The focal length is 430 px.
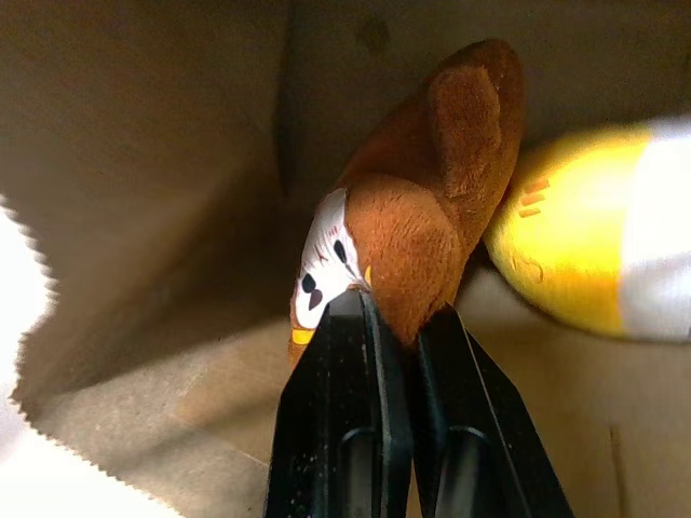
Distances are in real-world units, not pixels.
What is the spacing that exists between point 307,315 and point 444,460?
0.05 meters

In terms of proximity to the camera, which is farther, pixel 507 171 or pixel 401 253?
pixel 507 171

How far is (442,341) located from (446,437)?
17mm

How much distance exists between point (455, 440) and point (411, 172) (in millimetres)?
60

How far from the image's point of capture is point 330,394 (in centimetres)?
6.2

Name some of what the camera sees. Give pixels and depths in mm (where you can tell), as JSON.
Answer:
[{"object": "yellow-and-white plush toy", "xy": [594, 237]}, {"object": "brown plush toy", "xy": [421, 215], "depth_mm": 83}]

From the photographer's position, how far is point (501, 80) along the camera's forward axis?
0.11 metres

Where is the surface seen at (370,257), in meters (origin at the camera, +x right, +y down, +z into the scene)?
(0.005, -0.001, 0.081)

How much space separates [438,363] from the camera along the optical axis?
6.9cm

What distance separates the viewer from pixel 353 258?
85 mm

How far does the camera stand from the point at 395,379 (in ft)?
0.22

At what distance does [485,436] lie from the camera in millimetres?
59

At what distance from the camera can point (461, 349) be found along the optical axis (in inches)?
2.81

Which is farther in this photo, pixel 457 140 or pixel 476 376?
pixel 457 140

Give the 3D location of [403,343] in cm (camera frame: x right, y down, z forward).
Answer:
(1.1, 1.4, 7.4)

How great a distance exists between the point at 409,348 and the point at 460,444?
19mm

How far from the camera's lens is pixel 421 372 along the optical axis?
69mm
